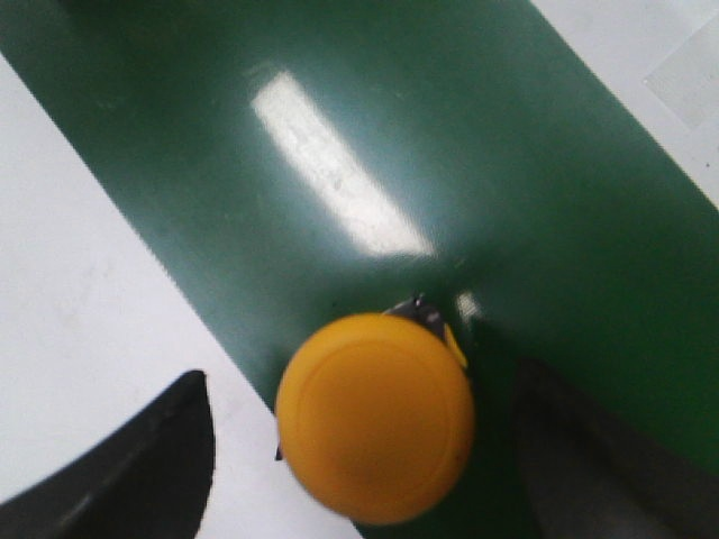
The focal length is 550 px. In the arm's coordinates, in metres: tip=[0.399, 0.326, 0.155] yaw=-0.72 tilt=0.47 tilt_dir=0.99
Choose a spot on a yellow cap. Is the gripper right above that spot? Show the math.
Yellow cap: at (375, 410)
Going straight down, the gripper lands at: (370, 408)
Offset right in the picture: about 0.002 m
Offset up in the picture: about 0.005 m
Picture right, in the arm's axes = (cos(yaw), sin(yaw)) = (cos(-0.72), sin(-0.72)) = (0.752, -0.659)
Picture up, in the arm's axes = (-sin(yaw), cos(yaw)) = (0.659, 0.752)
Move = offset right * picture right + offset up * picture up = 0.002 * (0.752, -0.659) + 0.005 * (0.659, 0.752) = (0.005, 0.002) m
Goal = tip + move = (0.399, 0.326) + (0.005, 0.002) = (0.404, 0.328) m
Length of the move = sqrt(0.005^2 + 0.002^2) = 0.005 m
Lined up (within 0.02 m)? 0.005 < 0.02, so yes
